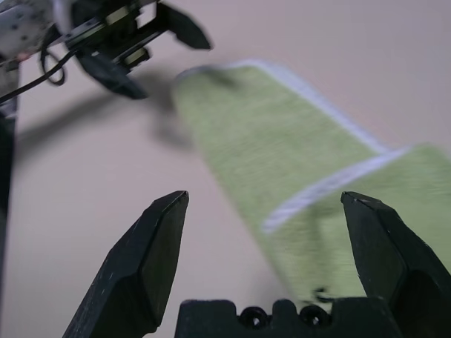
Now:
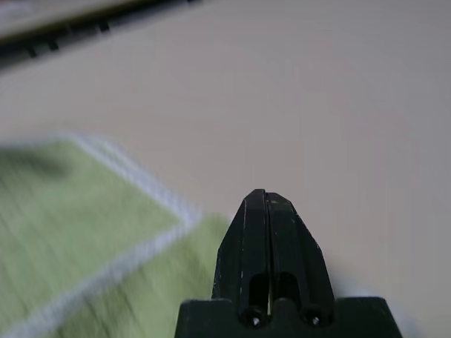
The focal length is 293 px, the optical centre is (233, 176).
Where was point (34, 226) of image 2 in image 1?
[220, 131]
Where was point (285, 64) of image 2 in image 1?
out of view
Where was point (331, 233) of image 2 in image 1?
out of view
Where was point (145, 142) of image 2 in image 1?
[308, 70]
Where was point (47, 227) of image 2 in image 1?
[232, 134]
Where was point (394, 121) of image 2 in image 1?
out of view
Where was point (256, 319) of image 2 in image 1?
on the gripper
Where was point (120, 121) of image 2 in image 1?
[281, 45]
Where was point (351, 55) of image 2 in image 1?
out of view
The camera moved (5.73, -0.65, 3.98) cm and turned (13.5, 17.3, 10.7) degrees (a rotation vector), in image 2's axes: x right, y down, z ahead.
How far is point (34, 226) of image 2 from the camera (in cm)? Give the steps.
Same point in image 1: (220, 131)
Lens distortion: small
Corrected for the turn = (220, 131) rotated by (-13.5, -17.3, -10.7) degrees = (126, 212)
Shift in x = 126 - 34 = 92 px
Pixels from centre = 126 - 233 = -107 px
Depth = (focal length * move right - pixels from centre * move ahead) / shift = (293 * 5.73 - (-107) * 3.98) / 92 = (1678.89 - (-425.86)) / 92 = 2104.75 / 92 = 22.9 cm
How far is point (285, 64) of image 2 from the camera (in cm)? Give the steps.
Same point in image 1: out of view, so can't triangulate
Depth by eye: about 43.0 cm
